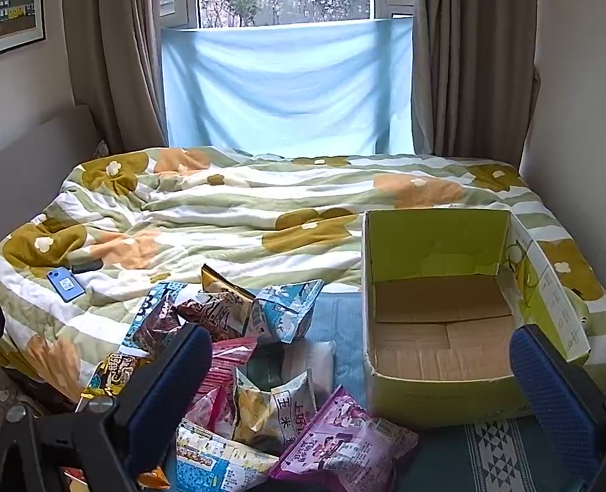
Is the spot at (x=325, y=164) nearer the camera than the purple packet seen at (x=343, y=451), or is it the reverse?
The purple packet seen at (x=343, y=451) is nearer.
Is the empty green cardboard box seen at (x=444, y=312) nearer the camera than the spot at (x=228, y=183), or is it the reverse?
The empty green cardboard box seen at (x=444, y=312) is nearer.
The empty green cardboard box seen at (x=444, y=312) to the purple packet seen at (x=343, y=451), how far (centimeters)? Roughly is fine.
roughly 29 cm
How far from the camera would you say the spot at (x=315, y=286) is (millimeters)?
About 485 mm.
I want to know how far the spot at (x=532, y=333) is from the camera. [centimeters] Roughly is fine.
About 9 cm.
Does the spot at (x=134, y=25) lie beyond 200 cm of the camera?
no
